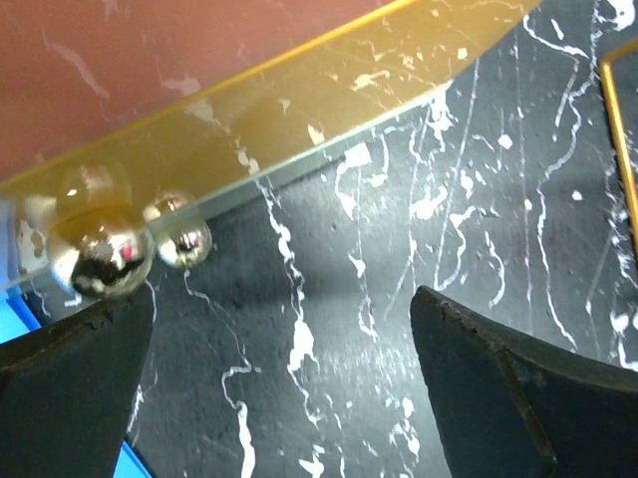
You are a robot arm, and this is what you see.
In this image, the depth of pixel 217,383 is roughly 9.2 in.
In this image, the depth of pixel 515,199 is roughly 9.4 in.
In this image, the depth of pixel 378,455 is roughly 9.5 in.
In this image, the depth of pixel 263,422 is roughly 9.3 in.
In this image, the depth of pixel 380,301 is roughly 9.3 in.
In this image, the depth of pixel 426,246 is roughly 9.3 in.
